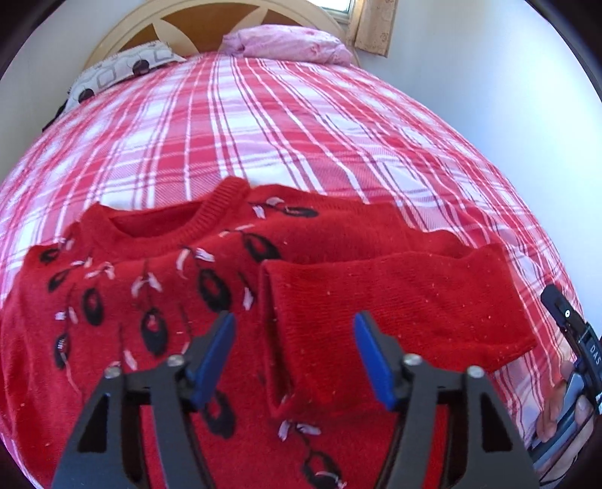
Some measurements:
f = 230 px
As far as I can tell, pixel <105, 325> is 113mm from the camera.
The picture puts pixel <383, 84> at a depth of 671mm.
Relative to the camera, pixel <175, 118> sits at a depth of 301mm.
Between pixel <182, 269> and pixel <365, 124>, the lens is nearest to pixel <182, 269>.
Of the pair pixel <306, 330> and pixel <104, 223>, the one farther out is pixel <104, 223>.
